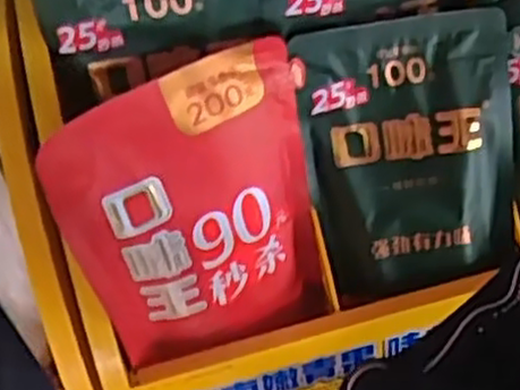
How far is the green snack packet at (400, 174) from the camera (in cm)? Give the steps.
Edges: (398, 17), (398, 296)
Real size: about 20.2 cm
Size in pixels = 296 - 17 = 279 px
Focal length: about 810 px
Distance = focal length * real size / size in pixels = 810 * 20.2 / 279 = 58.6 cm
